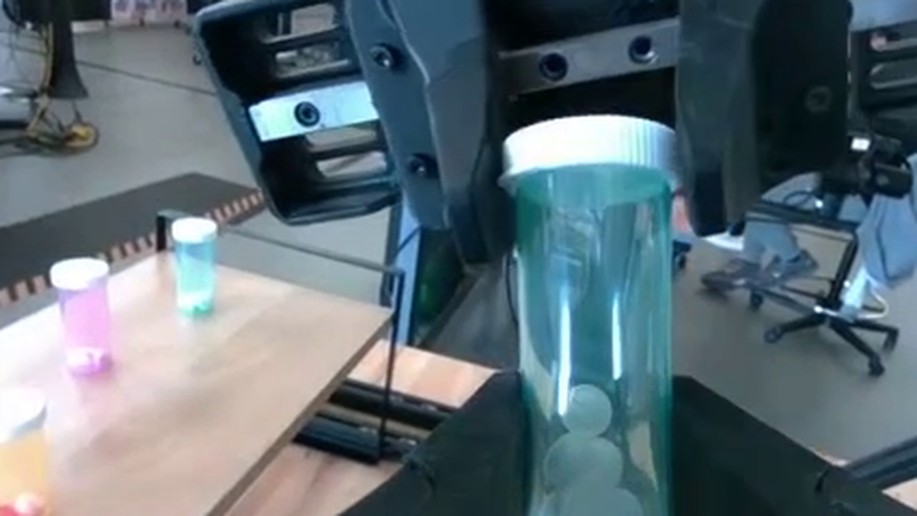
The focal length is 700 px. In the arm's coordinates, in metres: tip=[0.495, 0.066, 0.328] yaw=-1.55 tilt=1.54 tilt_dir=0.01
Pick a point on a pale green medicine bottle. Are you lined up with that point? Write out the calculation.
Pale green medicine bottle: pixel (590, 361)
Where the gripper would land, going straight down: (606, 410)
Error right in the picture ~ -0.006 m
Error up in the picture ~ -0.009 m (measured parallel to the ground, though from here the point appears above the landing spot)
Picture right, in the arm's axes = (cos(yaw), sin(yaw)) = (cos(-1.55), sin(-1.55)) = (0.021, -1.000)
Picture up, in the arm's axes = (-sin(yaw), cos(yaw)) = (1.000, 0.021)
Move = error right * picture right + error up * picture up = -0.006 * (0.021, -1.000) + (-0.009) * (1.000, 0.021) = (-0.009, 0.006) m
Target = tip + move = (0.495, 0.066) + (-0.009, 0.006) = (0.486, 0.072) m
Distance to move = sqrt((-0.009)**2 + 0.006**2) = 0.011 m
Lined up (within 0.02 m)? 0.011 < 0.02, so yes
